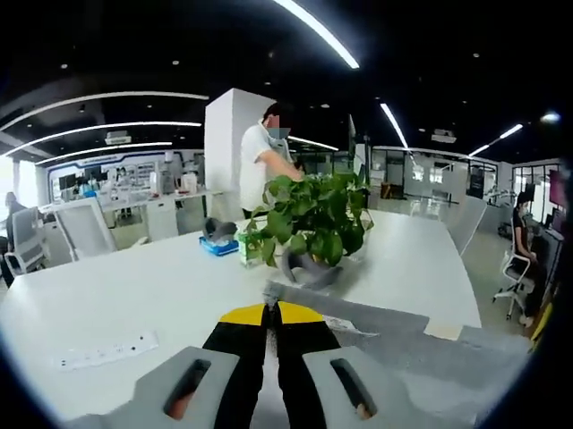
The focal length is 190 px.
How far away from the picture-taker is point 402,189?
5372 mm

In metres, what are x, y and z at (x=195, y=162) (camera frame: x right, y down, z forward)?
(-3.028, -2.033, 6.342)

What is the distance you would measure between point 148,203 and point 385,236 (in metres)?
2.52

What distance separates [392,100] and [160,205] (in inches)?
177.53

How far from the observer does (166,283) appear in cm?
45.9

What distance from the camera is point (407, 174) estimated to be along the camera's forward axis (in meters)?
5.03

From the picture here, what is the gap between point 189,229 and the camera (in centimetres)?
348.1

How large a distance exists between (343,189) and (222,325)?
48.2 cm

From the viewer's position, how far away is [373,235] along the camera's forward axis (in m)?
0.86

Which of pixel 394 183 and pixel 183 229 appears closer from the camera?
pixel 183 229

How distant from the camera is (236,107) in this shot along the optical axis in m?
2.84

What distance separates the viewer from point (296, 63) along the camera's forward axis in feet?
7.18

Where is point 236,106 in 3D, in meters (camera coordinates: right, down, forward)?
(-0.709, -1.912, 2.834)

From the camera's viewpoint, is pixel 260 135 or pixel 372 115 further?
pixel 372 115

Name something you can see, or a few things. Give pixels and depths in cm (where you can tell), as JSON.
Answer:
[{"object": "potted green plant", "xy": [313, 223], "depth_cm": 48.9}, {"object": "person", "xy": [264, 160], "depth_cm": 118.7}, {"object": "white power strip", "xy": [108, 349]}]

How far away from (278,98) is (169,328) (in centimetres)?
415.3

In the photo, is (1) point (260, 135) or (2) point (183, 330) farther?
(1) point (260, 135)

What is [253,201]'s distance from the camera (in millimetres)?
1368
